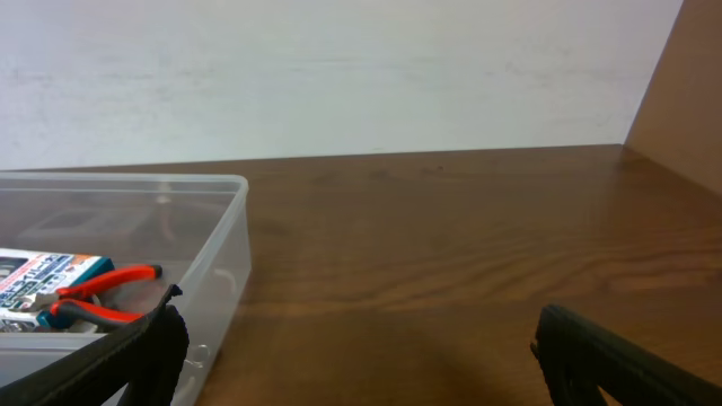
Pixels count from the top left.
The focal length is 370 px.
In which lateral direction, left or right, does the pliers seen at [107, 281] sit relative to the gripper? left
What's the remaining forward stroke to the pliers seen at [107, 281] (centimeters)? 19.9
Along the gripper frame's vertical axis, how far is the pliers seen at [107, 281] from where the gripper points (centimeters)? 13.4 down
